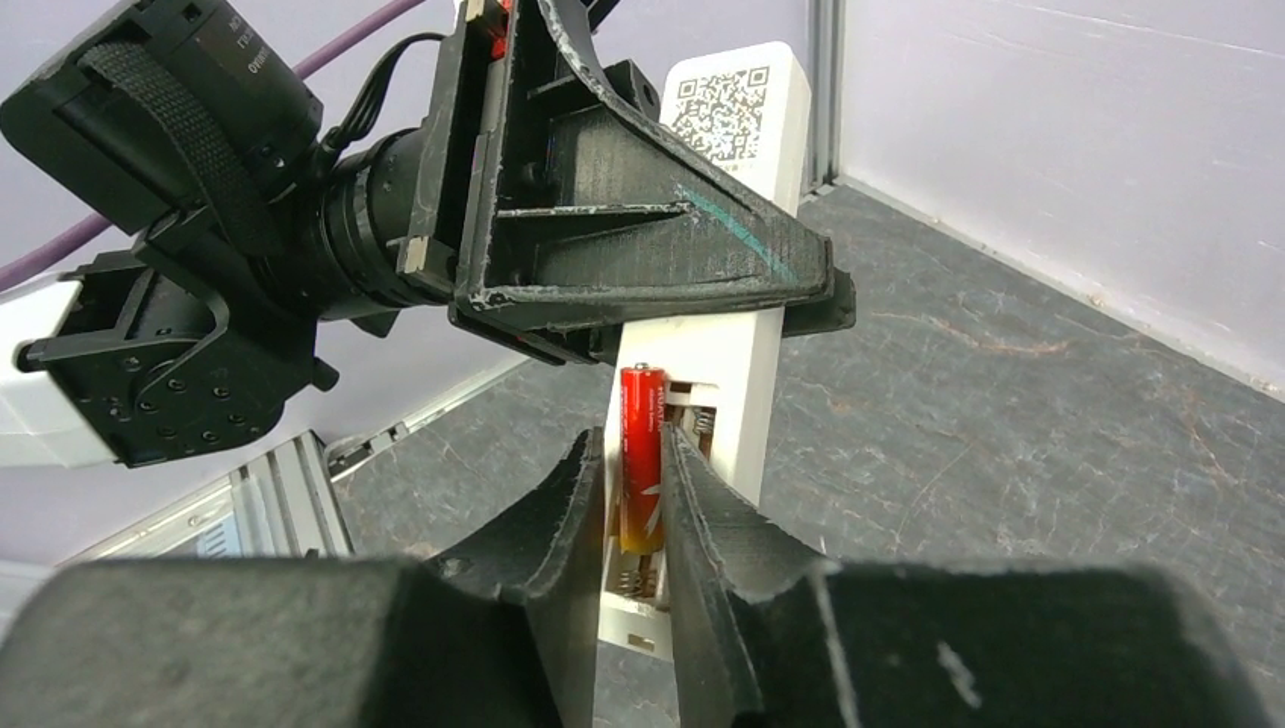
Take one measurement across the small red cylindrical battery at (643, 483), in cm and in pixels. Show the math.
Physical span ~ 4.2 cm
Edges: (643, 369), (643, 552)
Span in the image = 552 - 369 = 183 px
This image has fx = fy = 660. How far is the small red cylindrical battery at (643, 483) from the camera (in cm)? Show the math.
Distance = focal length * physical span / span in the image = 660 * 4.2 / 183 = 15.1 cm
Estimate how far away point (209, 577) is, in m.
0.034
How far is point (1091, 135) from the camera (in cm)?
58.5
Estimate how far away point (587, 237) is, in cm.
16.6
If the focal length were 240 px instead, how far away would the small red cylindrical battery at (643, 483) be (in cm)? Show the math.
Distance = focal length * physical span / span in the image = 240 * 4.2 / 183 = 5.5 cm
